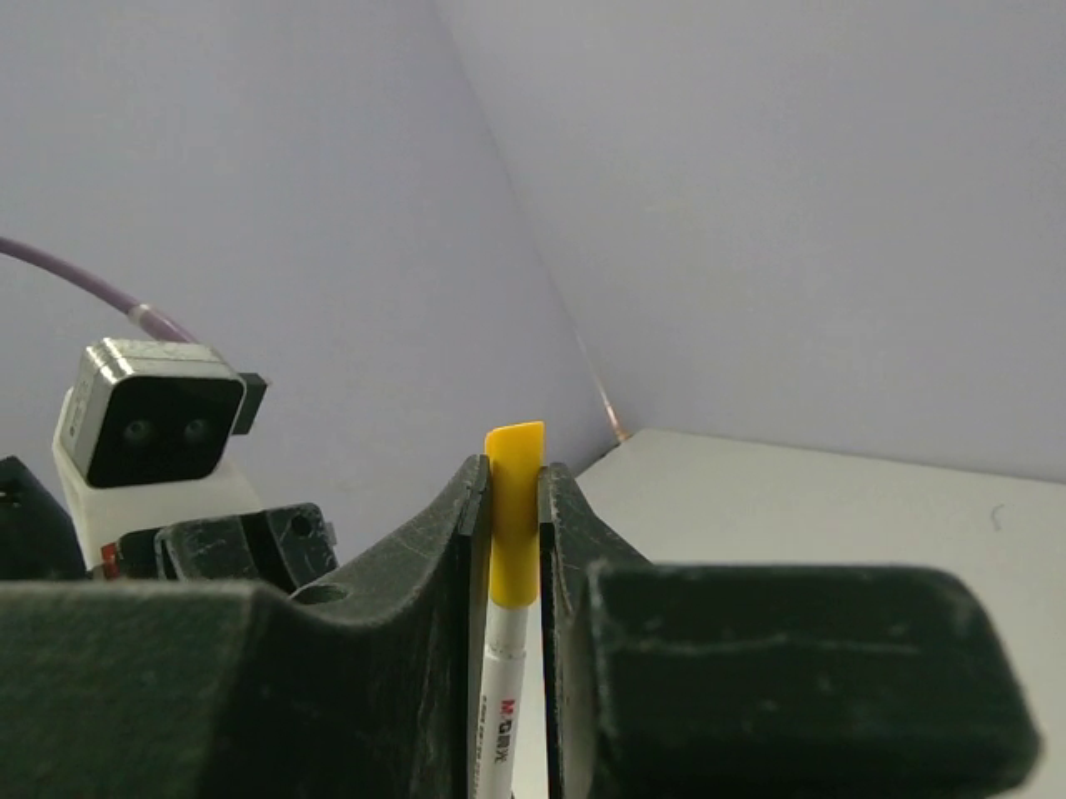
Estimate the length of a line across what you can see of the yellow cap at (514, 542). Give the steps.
Physical span ≈ 4.1 cm
Opposite edges: (514, 425), (514, 606)
Apparent span = 606 - 425 = 181 px
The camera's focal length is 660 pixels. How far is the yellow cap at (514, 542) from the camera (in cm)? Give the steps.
Distance from the camera = focal length × physical span / apparent span = 660 × 4.1 / 181 = 15.0 cm
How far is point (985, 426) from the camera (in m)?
0.562
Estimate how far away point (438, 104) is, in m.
0.813
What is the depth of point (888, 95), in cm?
48.8
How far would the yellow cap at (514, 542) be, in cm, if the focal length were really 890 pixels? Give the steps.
Distance from the camera = focal length × physical span / apparent span = 890 × 4.1 / 181 = 20.2 cm
